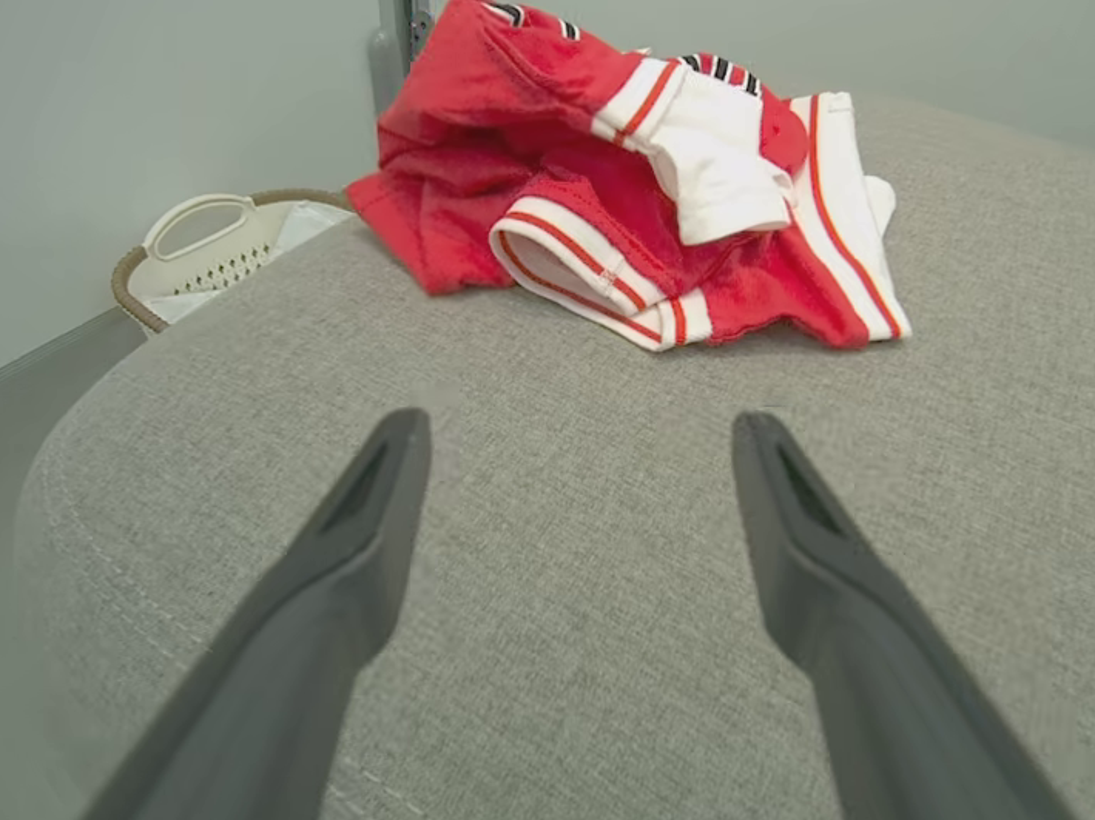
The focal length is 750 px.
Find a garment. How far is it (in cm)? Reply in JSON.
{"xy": [609, 178], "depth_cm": 25.9}
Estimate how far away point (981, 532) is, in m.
0.203
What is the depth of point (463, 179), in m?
0.273
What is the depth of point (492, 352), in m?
0.253
